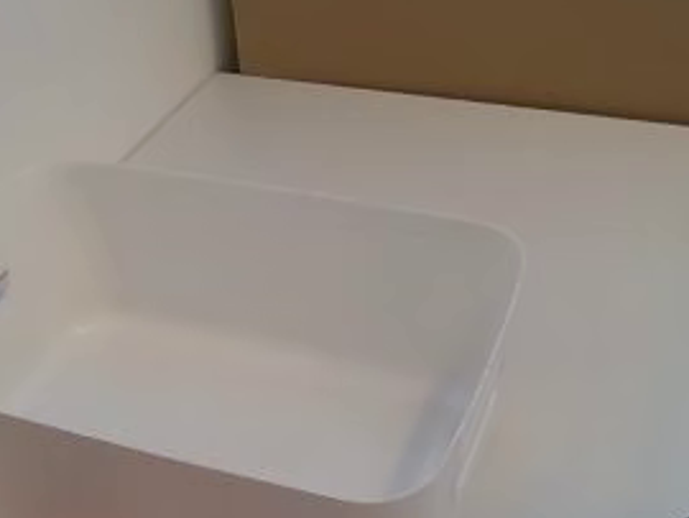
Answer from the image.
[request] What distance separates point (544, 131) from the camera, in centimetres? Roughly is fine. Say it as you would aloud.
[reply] eighty-two centimetres
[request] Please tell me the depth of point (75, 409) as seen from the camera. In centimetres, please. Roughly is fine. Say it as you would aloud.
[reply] fifty-eight centimetres
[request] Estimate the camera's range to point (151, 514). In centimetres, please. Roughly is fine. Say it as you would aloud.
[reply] forty-two centimetres
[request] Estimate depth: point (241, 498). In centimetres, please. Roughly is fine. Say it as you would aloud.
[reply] thirty-nine centimetres
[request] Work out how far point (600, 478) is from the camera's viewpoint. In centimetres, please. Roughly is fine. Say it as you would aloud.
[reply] fifty-two centimetres
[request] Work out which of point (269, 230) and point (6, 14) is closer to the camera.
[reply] point (269, 230)
